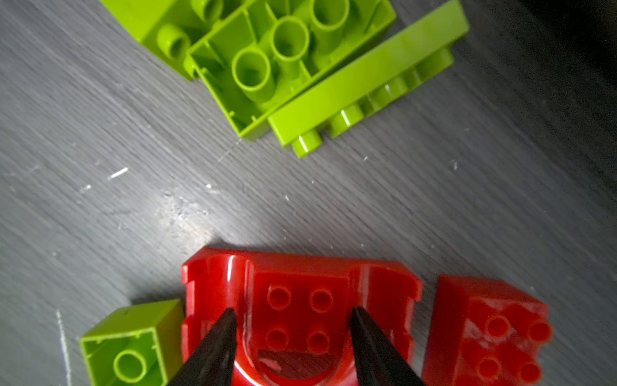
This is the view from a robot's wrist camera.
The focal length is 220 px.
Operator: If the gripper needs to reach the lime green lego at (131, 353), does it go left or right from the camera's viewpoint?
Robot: Left.
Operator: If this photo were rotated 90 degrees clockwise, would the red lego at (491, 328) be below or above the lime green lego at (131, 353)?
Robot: Below.
